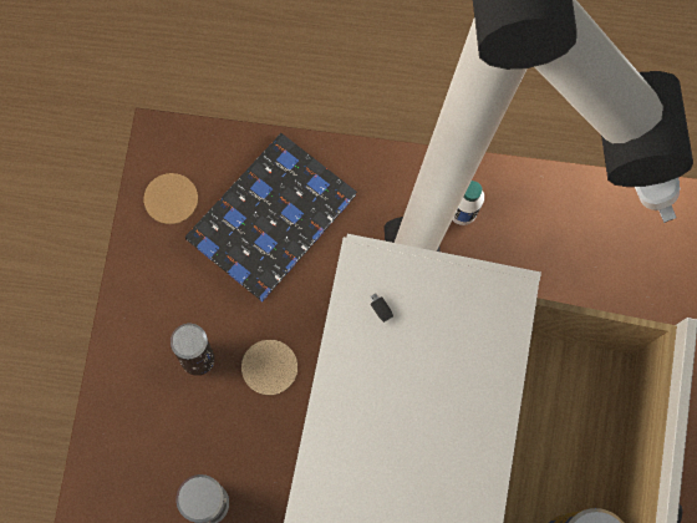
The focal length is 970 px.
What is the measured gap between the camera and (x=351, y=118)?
239.5 cm

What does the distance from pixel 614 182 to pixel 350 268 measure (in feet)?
0.932

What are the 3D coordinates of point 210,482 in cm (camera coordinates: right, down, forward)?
(-19.3, 30.9, 134.6)

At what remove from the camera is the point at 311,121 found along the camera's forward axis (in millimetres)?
2389

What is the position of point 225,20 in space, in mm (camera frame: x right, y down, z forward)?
(-308, -603, 2462)

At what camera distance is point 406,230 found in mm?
1325

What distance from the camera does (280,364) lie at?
1.521 meters

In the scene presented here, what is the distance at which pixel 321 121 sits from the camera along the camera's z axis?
7.841 feet

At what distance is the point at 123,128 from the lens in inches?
92.93

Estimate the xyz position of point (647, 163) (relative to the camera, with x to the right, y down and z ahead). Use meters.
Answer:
(0.287, -0.093, 0.943)

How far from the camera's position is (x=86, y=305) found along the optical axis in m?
2.223

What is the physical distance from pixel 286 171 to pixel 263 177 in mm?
40

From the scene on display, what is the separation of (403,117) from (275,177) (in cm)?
86.4

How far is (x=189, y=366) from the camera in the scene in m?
1.444

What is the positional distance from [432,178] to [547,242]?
531 millimetres

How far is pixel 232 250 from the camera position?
1.563 meters

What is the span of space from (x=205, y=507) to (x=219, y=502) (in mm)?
20

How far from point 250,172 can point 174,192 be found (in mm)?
129
